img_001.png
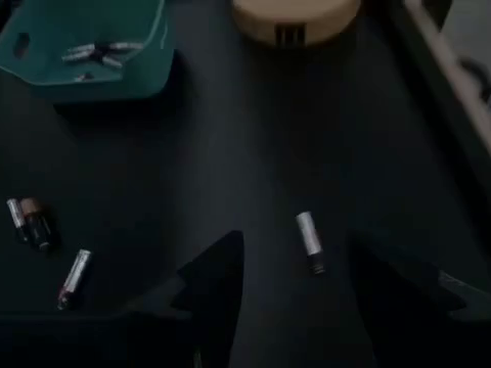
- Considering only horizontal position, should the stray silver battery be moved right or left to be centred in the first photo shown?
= right
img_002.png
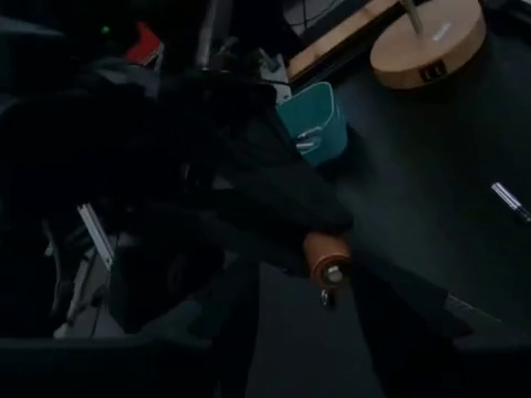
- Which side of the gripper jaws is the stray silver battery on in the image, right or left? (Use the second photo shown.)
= right
